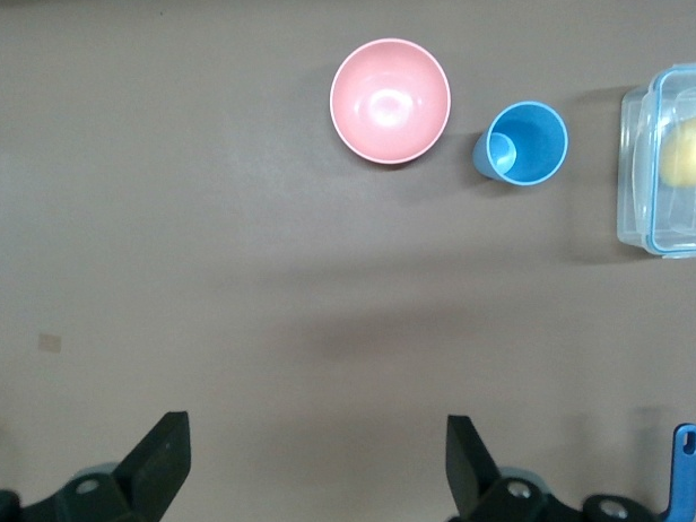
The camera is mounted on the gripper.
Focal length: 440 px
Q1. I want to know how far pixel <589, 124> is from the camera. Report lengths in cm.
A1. 54.5 cm.

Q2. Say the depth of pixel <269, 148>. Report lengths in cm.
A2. 55.3 cm.

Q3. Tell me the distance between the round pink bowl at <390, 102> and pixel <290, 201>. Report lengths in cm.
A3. 17.3 cm.

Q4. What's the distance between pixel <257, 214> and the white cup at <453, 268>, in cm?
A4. I can't spot any white cup.

